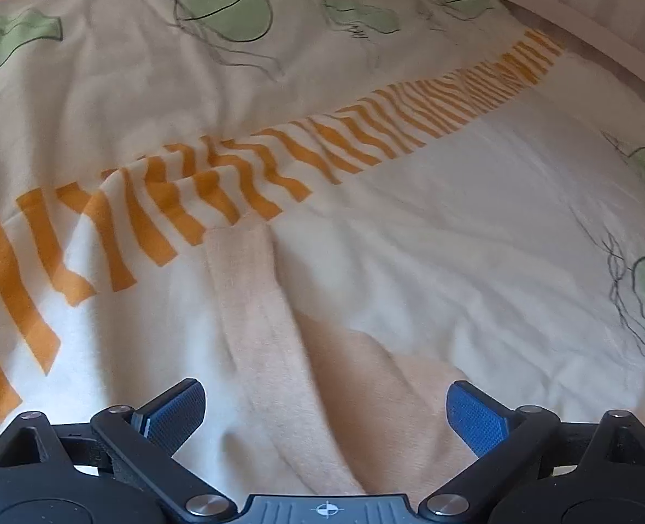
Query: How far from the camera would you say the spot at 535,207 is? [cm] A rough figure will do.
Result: Roughly 37 cm.
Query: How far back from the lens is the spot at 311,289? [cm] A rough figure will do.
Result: Depth: 22 cm.
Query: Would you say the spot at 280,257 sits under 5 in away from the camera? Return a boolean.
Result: false
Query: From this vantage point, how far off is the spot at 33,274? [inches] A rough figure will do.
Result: Maybe 6 in.
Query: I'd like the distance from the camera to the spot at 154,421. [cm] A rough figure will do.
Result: Close to 9 cm.
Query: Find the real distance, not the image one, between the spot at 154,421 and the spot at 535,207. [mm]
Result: Close to 389 mm.
